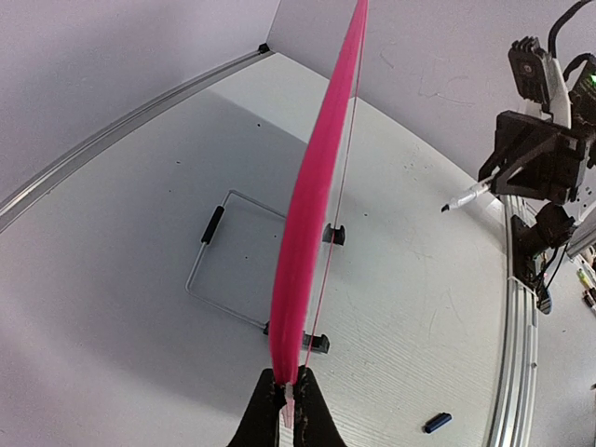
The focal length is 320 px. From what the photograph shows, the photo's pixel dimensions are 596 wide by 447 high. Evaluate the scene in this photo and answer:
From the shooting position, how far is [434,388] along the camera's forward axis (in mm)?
353

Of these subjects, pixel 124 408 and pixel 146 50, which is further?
pixel 146 50

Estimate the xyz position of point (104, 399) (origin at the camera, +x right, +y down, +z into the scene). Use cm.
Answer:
(-18.2, 17.8, 24.0)

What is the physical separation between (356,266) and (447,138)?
49.2cm

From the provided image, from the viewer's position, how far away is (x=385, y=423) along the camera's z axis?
0.310 m

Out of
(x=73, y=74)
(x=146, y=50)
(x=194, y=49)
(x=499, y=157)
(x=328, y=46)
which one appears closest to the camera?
(x=499, y=157)

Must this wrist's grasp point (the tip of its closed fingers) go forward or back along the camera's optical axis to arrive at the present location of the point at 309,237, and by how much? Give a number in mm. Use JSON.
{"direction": "back", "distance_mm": 36}

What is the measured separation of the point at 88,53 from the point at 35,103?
99mm

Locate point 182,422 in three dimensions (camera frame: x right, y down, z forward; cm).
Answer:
(-10.6, 20.0, 25.5)

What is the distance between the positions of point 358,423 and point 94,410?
0.924 ft

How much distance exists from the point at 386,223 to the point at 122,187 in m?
0.404

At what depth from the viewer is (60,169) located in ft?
1.213

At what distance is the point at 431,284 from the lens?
17.99 inches

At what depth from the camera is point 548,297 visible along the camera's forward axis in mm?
530

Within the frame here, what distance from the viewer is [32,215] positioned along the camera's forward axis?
31.4cm

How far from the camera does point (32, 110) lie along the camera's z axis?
30.0 centimetres

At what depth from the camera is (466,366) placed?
387 mm

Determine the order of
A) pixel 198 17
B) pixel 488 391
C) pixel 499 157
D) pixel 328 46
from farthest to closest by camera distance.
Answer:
pixel 328 46 → pixel 198 17 → pixel 488 391 → pixel 499 157

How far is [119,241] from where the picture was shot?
0.342 meters

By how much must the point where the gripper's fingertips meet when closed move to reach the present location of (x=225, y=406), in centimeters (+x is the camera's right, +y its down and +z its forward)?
(-6.5, 13.9, 18.4)

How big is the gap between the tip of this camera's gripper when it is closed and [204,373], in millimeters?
242

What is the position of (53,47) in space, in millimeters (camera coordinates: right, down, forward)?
(-292, -210, 276)

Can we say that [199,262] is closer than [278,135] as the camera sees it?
Yes

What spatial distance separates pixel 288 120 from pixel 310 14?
33.8 centimetres

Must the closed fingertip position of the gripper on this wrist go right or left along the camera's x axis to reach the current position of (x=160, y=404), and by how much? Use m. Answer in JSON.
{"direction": "left", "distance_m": 0.128}

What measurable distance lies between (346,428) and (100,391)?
26.4 centimetres
